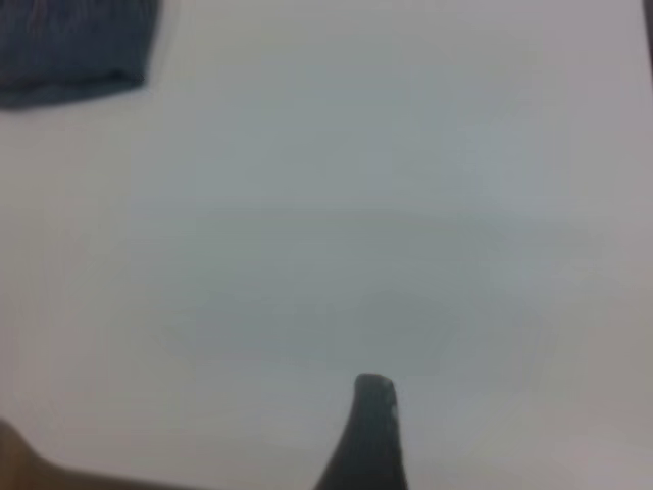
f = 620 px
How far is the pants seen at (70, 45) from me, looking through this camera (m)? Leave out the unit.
0.563
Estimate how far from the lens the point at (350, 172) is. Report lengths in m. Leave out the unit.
0.498
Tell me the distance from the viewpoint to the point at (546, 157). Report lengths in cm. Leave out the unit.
49.2
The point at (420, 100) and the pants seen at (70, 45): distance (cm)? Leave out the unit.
31.7
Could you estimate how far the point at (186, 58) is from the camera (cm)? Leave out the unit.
56.2
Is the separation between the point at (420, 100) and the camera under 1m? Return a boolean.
True
